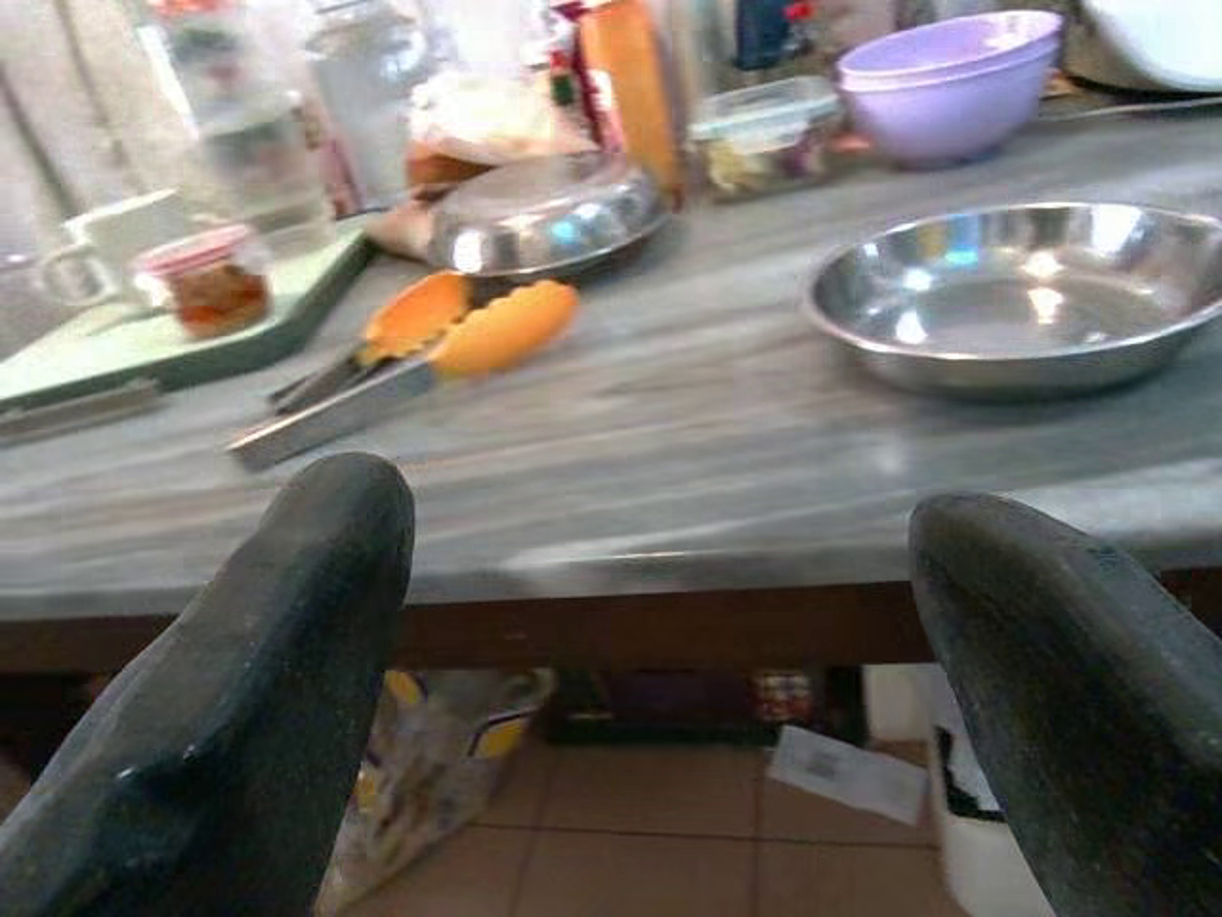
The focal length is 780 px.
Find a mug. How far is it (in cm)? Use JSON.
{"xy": [111, 234], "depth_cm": 64.0}
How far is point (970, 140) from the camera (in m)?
0.54
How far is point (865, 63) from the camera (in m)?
0.57
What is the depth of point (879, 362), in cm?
30.6
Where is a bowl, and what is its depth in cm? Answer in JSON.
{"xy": [548, 214], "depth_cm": 50.7}
